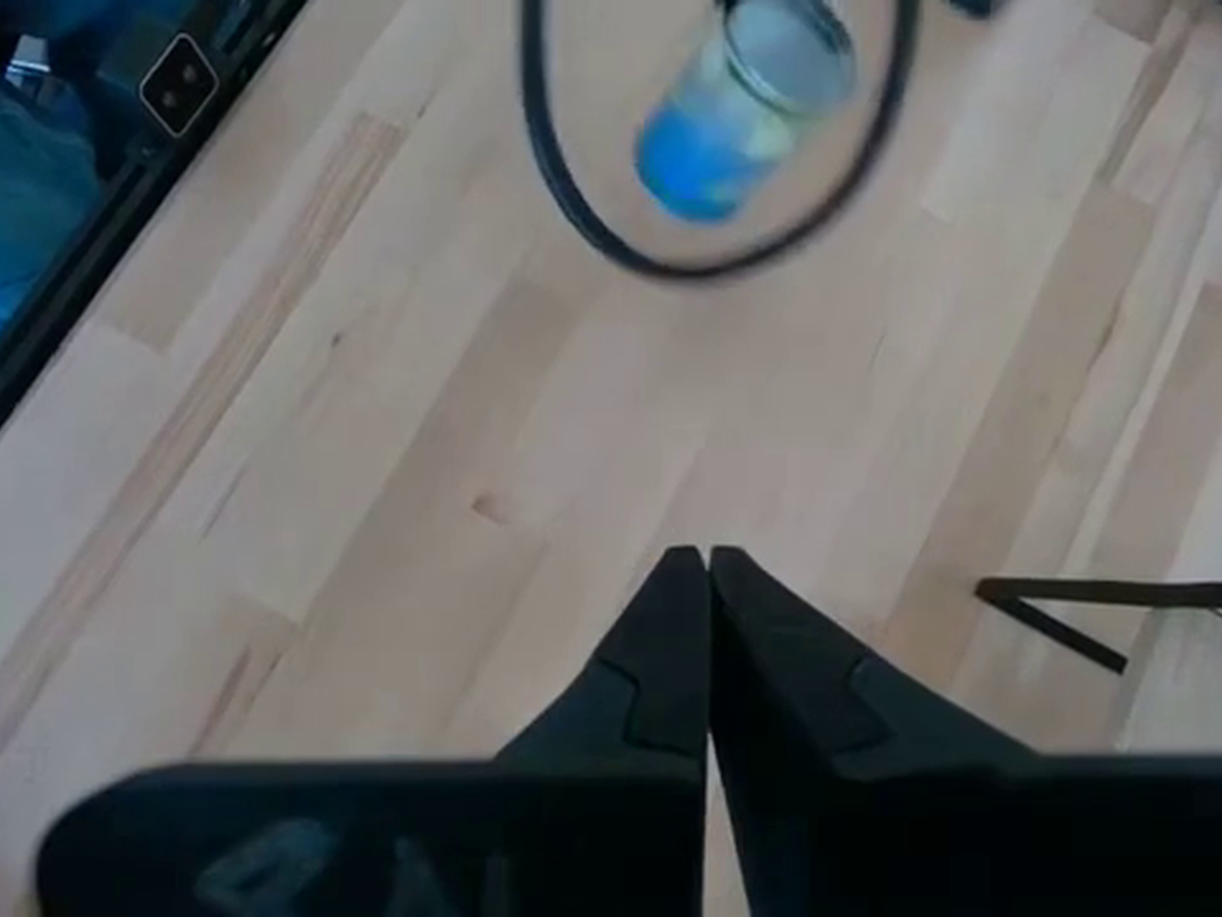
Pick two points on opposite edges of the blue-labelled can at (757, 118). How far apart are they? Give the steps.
True size ≈ 6.2 cm
Edges: (695, 57), (792, 152)
Size in pixels = √((792 - 695)² + (152 - 57)²) = 136 px
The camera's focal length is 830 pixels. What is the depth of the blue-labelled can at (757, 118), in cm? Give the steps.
Distance = focal length × true size / size in pixels = 830 × 6.2 / 136 = 37.8 cm
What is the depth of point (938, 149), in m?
0.518
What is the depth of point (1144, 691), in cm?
32.5
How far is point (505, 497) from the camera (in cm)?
45.6
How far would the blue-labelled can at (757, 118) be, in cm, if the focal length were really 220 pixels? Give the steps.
Distance = focal length × true size / size in pixels = 220 × 6.2 / 136 = 10.0 cm
